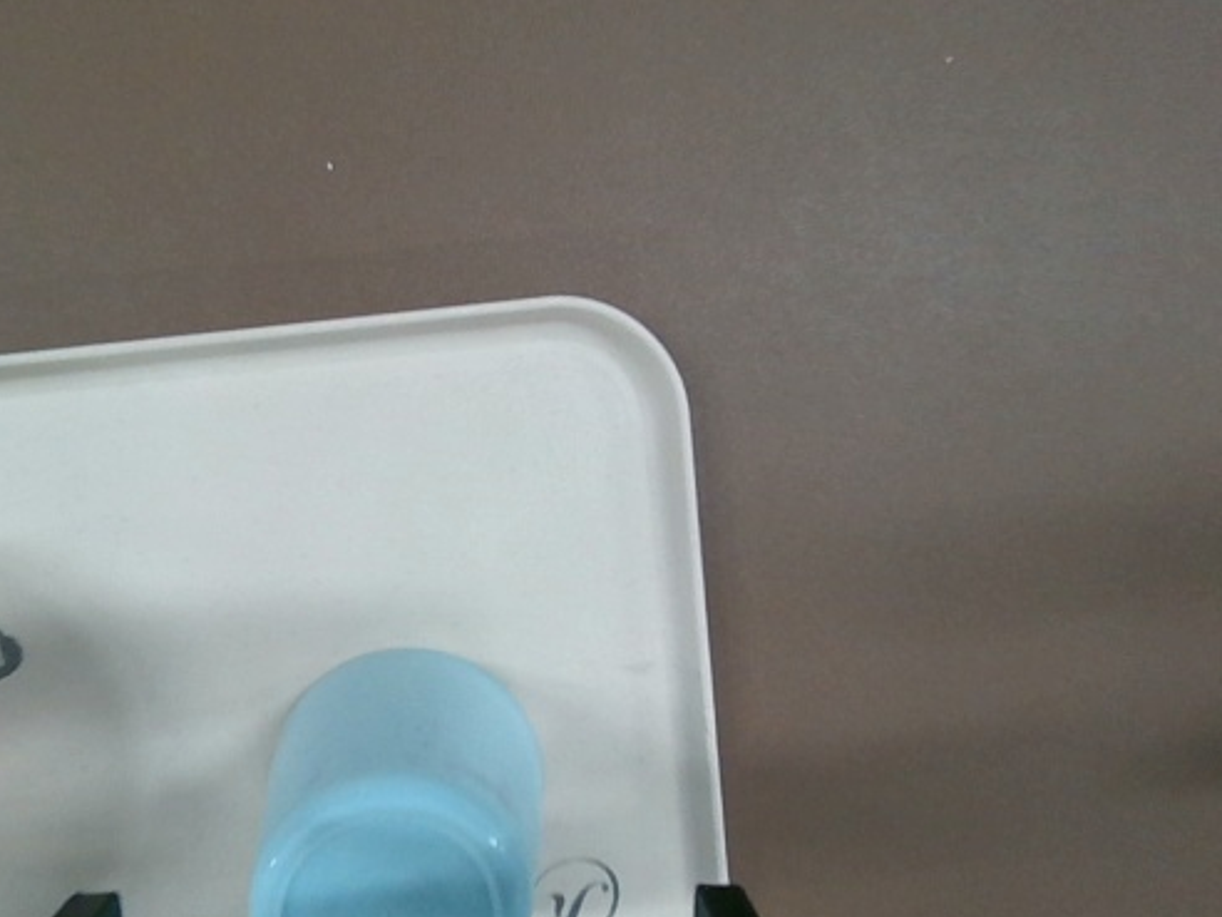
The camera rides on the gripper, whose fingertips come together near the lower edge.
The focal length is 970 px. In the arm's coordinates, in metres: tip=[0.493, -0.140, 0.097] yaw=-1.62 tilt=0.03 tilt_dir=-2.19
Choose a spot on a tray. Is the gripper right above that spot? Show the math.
Tray: pixel (145, 533)
Where the gripper would land: (417, 861)
Gap right in the picture ≈ -0.075 m
Gap up in the picture ≈ 0.055 m
Picture right, in the arm's axes = (cos(yaw), sin(yaw)) = (cos(-1.62), sin(-1.62)) = (-0.049, -0.999)
Picture up, in the arm's axes = (-sin(yaw), cos(yaw)) = (0.999, -0.049)
Move = gap right × picture right + gap up × picture up = -0.075 × (-0.049, -0.999) + 0.055 × (0.999, -0.049) = (0.059, 0.072) m
New position = tip + move = (0.493, -0.140) + (0.059, 0.072) = (0.552, -0.068) m
Length of the move = √(0.059² + 0.072²) = 0.093 m
Lined up (within 0.02 m)? 0.093 ≥ 0.02, so no
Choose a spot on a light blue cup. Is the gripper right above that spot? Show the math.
Light blue cup: pixel (393, 885)
Where the gripper would land: (417, 861)
Gap right in the picture ≈ -0.005 m
Gap up in the picture ≈ -0.005 m
Picture right, in the arm's axes = (cos(yaw), sin(yaw)) = (cos(-1.62), sin(-1.62)) = (-0.049, -0.999)
Picture up, in the arm's axes = (-sin(yaw), cos(yaw)) = (0.999, -0.049)
Move = gap right × picture right + gap up × picture up = -0.005 × (-0.049, -0.999) + (-0.005) × (0.999, -0.049) = (-0.005, 0.005) m
New position = tip + move = (0.493, -0.140) + (-0.005, 0.005) = (0.488, -0.135) m
Length of the move = √((-0.005)² + 0.005²) = 0.007 m
Lined up (within 0.02 m)? 0.007 < 0.02, so yes
